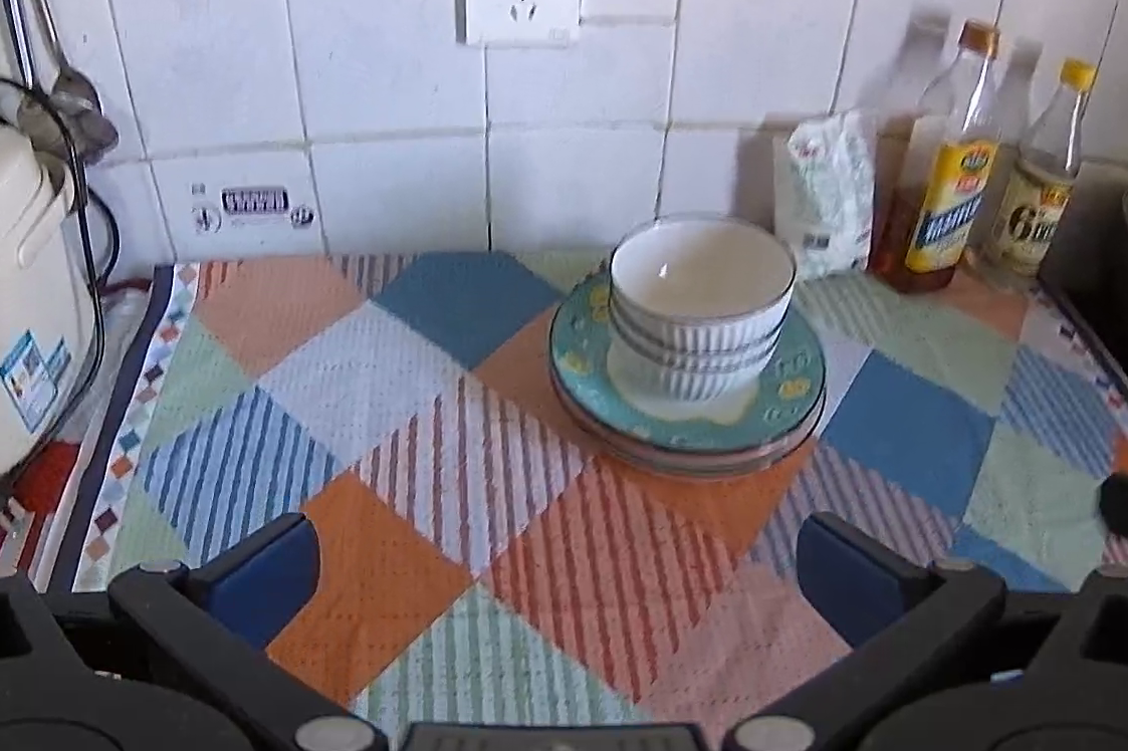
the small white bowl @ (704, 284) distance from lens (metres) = 0.496
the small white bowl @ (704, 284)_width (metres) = 0.116
